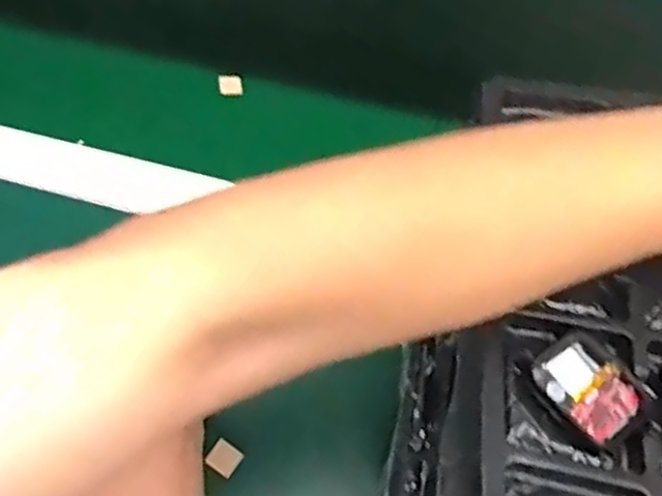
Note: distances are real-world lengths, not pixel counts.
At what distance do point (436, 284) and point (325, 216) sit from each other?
44 mm

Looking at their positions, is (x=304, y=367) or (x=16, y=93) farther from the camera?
(x=16, y=93)

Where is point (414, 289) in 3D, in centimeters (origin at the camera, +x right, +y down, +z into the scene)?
(2.5, 1.3, 24.7)

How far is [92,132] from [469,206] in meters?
0.511

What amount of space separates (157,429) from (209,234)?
6.0cm

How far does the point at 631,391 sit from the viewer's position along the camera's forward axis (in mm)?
339

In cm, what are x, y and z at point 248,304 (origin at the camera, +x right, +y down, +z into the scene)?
(-2.4, 1.6, 22.0)

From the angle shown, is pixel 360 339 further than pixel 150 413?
Yes

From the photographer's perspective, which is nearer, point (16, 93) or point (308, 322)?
point (308, 322)

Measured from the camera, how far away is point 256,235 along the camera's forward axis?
0.227m

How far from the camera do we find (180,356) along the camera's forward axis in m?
0.217

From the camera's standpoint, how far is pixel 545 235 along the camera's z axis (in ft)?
0.883

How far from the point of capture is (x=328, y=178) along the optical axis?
24.3cm

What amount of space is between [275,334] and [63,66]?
49.5 centimetres

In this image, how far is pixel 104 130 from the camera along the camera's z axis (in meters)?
0.678

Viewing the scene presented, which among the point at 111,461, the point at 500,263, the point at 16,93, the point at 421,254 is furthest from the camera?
the point at 16,93

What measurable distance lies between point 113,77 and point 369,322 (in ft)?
1.608

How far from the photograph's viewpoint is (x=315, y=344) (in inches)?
9.75

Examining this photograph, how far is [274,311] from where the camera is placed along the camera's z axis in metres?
0.225

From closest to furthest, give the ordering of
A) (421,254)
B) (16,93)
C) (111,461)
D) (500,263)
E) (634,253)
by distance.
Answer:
(111,461)
(421,254)
(500,263)
(634,253)
(16,93)

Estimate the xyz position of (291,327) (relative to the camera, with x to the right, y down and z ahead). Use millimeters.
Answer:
(-13, 24, 233)

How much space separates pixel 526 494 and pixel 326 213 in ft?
0.498

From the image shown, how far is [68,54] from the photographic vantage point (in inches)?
25.05
